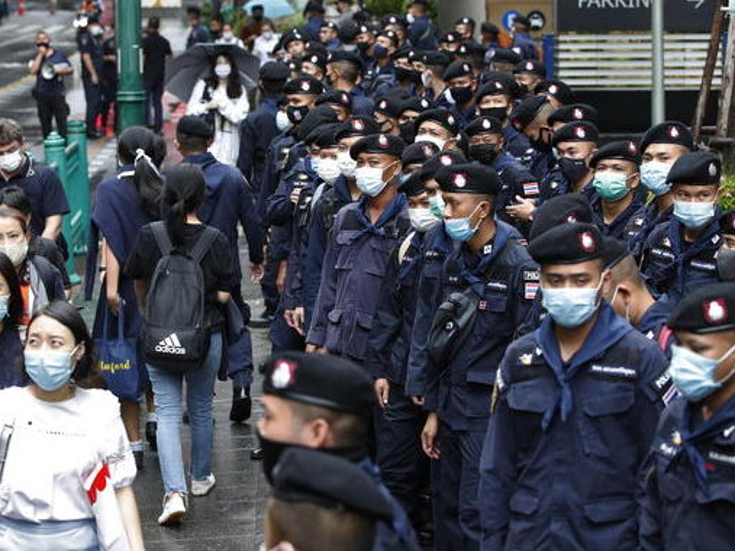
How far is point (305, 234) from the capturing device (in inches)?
410

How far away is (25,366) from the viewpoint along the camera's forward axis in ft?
19.9

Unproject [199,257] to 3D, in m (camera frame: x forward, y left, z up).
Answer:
(8.57, 0.88, 0.09)

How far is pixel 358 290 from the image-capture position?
8549 millimetres

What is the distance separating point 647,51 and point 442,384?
13.0 meters

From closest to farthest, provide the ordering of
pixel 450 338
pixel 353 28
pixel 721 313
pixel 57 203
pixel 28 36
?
pixel 721 313
pixel 450 338
pixel 57 203
pixel 353 28
pixel 28 36

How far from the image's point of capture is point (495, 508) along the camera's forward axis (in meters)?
5.86

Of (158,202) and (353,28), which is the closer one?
(158,202)

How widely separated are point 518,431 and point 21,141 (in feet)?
19.7

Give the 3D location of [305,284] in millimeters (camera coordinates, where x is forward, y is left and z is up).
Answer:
(9985, 378, -57)

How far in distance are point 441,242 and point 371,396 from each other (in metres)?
3.34

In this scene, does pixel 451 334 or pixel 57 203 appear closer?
pixel 451 334

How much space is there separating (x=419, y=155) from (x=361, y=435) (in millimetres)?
4880

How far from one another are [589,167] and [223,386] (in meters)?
3.53

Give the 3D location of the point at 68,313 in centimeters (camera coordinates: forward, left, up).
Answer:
(618, 113, -15)

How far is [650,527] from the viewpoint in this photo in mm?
5306

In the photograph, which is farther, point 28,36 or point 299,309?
point 28,36

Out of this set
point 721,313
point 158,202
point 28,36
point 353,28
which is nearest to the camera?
point 721,313

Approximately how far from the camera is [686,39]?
19321 mm

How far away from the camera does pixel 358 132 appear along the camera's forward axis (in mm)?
9979

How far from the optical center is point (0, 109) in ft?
108

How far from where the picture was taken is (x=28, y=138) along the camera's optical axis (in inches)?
1078

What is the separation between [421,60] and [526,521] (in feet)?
34.7
